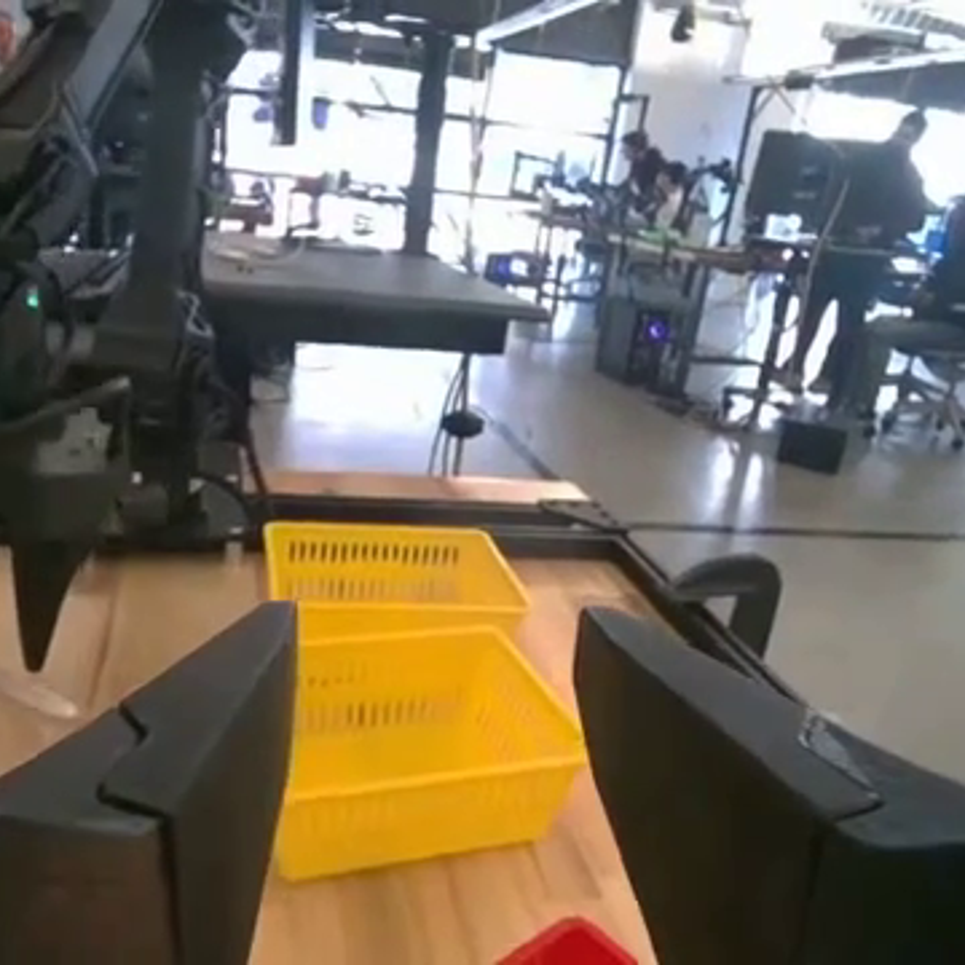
Would the yellow bin @ (438, 738) remain out ahead of the end effector after it moves 200 mm forward? Reply YES or NO.
YES
